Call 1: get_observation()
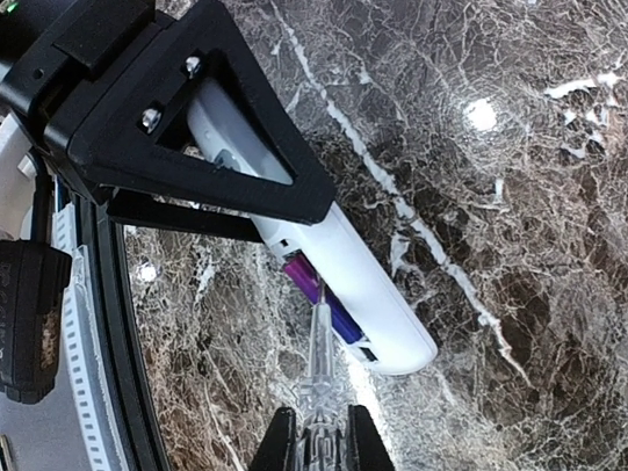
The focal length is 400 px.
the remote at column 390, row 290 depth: 5.5 inches
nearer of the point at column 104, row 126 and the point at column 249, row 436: The point at column 104, row 126
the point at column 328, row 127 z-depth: 8.3 inches
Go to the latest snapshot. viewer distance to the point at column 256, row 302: 8.7 inches
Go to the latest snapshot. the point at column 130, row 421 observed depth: 10.6 inches
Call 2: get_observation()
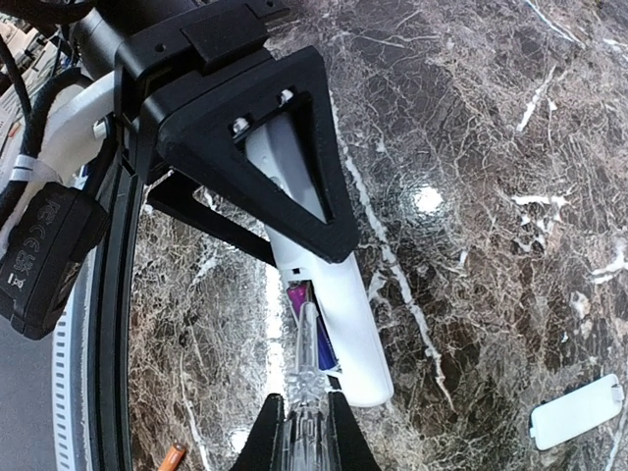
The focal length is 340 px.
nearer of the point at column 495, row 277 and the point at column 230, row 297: The point at column 495, row 277
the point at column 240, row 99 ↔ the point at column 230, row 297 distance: 6.3 inches
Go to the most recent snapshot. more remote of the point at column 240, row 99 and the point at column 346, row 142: The point at column 346, row 142
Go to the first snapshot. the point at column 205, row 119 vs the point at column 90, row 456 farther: The point at column 90, row 456
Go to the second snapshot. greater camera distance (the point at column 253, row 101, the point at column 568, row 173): The point at column 568, row 173
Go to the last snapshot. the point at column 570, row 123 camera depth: 7.2 inches
